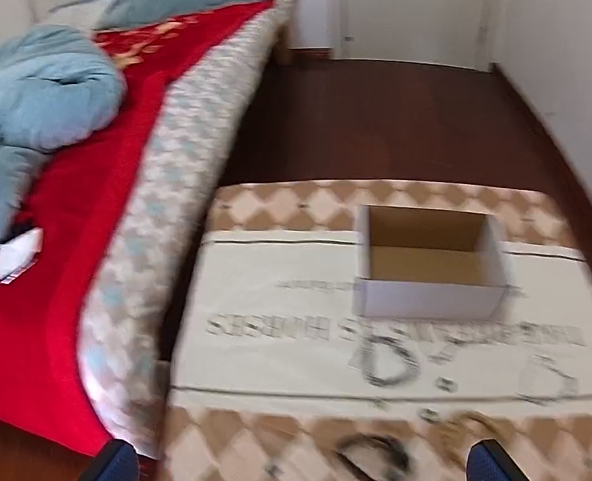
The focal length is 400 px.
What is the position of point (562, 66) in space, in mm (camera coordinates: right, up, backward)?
(1068, 788, -1277)

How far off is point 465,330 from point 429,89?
175.7 cm

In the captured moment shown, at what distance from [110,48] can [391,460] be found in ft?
5.497

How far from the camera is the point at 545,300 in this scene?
0.467 metres

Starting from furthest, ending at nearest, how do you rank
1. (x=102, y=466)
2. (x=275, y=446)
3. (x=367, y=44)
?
1. (x=367, y=44)
2. (x=275, y=446)
3. (x=102, y=466)

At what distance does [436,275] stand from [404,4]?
1986 mm

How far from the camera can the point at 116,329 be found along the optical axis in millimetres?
474

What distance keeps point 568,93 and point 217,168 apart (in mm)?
1409

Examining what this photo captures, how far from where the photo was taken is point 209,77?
0.961m

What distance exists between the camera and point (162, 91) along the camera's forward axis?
849mm

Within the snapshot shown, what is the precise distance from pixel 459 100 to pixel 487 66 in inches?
22.34

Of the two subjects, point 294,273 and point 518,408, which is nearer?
point 518,408

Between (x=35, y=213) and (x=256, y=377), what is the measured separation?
1.631ft

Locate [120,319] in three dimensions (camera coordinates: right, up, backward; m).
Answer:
(-0.232, -0.096, -0.485)

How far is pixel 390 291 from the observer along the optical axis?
42.5cm

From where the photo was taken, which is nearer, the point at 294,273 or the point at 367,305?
the point at 367,305

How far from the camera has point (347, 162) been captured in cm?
143.5

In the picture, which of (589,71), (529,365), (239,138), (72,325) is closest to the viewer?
(529,365)

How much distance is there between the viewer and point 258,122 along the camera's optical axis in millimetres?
1688

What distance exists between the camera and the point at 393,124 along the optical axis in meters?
1.618

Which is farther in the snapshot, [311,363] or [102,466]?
[311,363]

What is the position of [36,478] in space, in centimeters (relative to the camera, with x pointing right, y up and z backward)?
(-66.0, -54.9, -70.8)

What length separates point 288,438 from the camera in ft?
1.221
